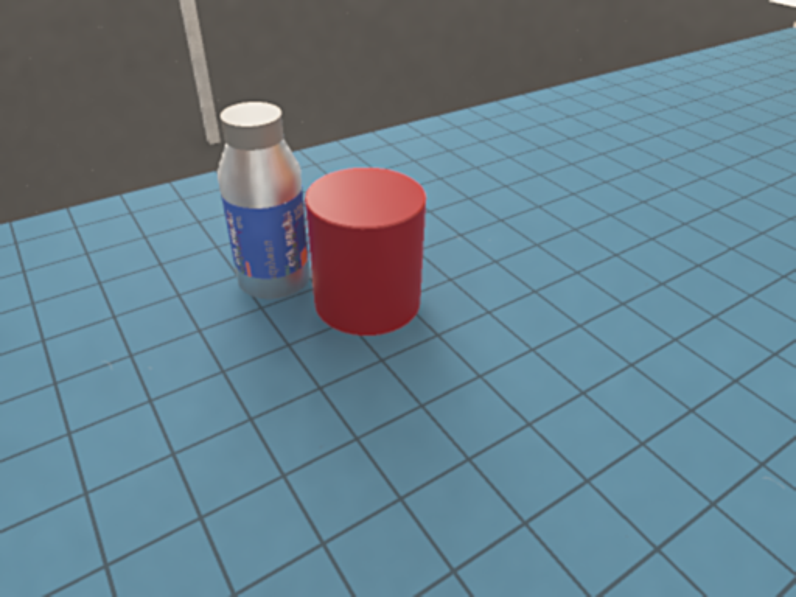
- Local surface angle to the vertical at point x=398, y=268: 0°
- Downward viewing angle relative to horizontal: 39°
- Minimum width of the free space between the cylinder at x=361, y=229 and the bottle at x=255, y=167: 1.0 centimeters
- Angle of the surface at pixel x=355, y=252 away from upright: 0°
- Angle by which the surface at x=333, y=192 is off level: 0°
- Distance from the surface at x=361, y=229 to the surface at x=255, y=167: 6.7 centimeters
